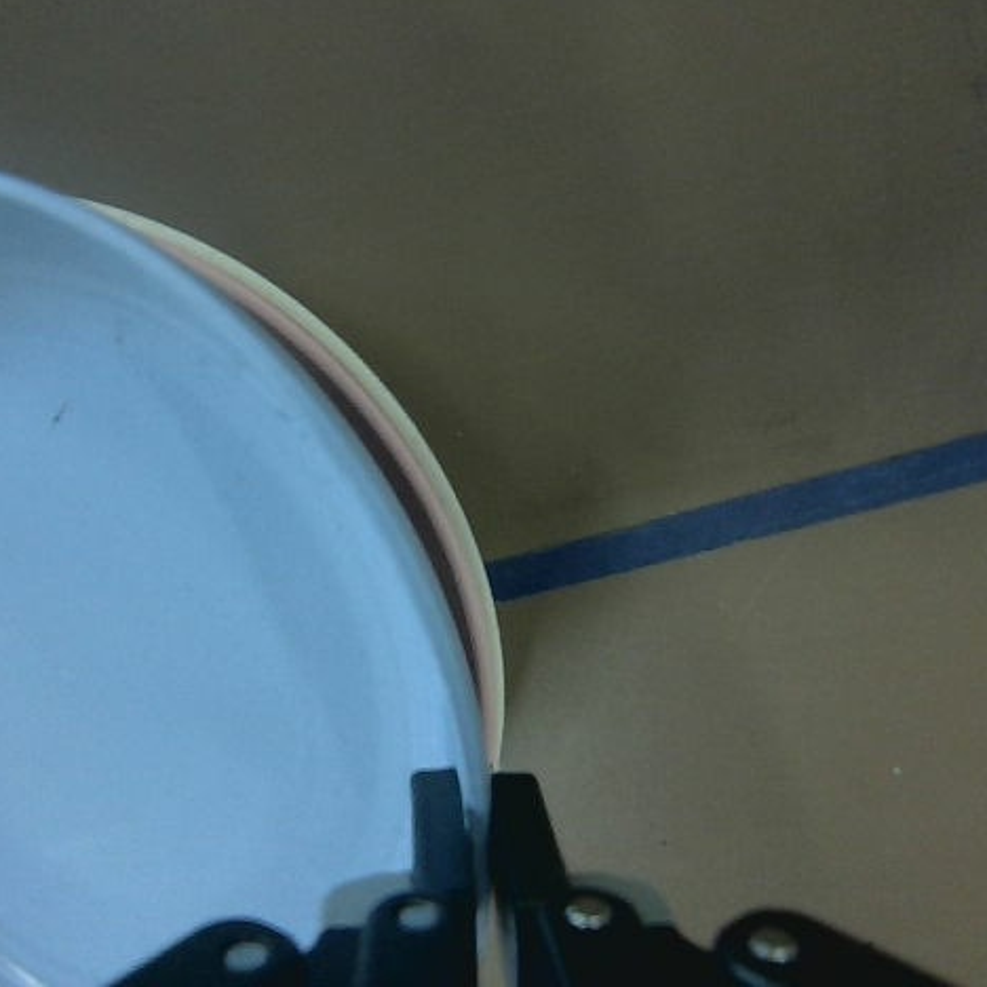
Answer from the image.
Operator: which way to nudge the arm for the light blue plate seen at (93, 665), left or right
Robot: Left
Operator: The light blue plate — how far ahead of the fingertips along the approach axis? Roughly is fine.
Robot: 3 centimeters
